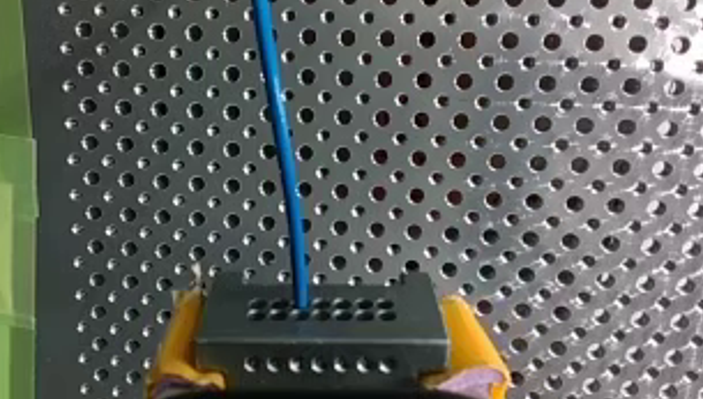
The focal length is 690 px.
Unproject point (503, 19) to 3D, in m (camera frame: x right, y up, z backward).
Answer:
(0.074, 0.088, -0.349)

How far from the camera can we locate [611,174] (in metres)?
0.361

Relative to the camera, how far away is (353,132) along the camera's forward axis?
14.42 inches

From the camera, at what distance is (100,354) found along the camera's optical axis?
0.405m

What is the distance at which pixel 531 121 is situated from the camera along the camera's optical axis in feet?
1.176

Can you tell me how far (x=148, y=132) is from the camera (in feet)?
1.228

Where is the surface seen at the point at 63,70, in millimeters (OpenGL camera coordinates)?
(-156, 70, -370)

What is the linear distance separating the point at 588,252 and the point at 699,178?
0.208ft

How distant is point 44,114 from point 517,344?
11.44 inches

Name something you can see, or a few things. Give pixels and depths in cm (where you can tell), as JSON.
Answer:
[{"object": "perforated metal table", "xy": [568, 153], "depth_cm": 36.1}, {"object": "dark grey block connector", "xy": [323, 321]}]

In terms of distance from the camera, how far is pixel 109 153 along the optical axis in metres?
0.378

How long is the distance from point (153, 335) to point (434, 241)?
0.173 m

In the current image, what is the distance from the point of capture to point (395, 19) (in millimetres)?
353

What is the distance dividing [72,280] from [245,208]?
0.372 ft

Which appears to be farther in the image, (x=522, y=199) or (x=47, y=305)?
(x=47, y=305)

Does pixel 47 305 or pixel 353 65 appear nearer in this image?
pixel 353 65

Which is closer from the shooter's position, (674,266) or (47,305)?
(674,266)

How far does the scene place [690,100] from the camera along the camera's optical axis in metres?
0.351
